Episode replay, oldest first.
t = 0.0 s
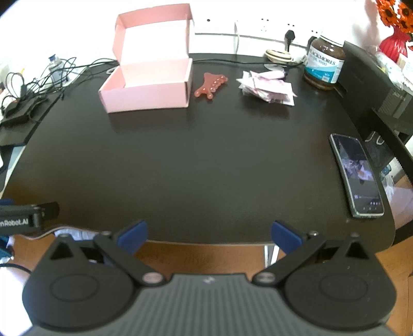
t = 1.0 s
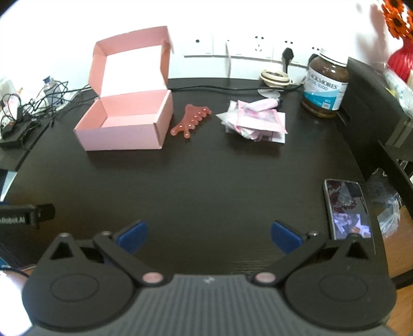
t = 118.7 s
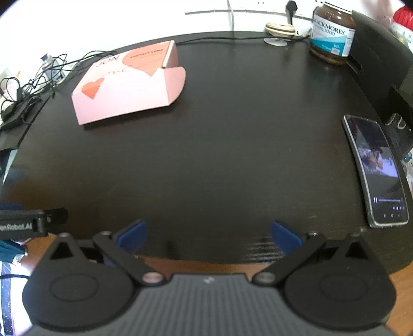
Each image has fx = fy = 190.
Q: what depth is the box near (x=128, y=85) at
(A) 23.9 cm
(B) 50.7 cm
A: (A)
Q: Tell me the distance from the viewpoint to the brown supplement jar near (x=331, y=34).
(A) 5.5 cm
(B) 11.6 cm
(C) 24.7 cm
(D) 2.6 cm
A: (C)
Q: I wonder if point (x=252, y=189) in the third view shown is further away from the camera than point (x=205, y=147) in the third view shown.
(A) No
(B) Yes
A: (A)
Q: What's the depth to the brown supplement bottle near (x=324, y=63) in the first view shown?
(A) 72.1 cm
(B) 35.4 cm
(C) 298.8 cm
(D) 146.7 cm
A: (B)
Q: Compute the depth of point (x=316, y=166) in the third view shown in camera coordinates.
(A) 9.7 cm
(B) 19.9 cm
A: (B)
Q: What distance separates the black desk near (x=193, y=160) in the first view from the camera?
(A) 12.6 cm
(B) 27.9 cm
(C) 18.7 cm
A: (B)
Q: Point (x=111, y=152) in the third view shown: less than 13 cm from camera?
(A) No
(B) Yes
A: (A)
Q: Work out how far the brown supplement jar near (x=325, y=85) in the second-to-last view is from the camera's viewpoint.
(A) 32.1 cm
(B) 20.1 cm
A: (A)
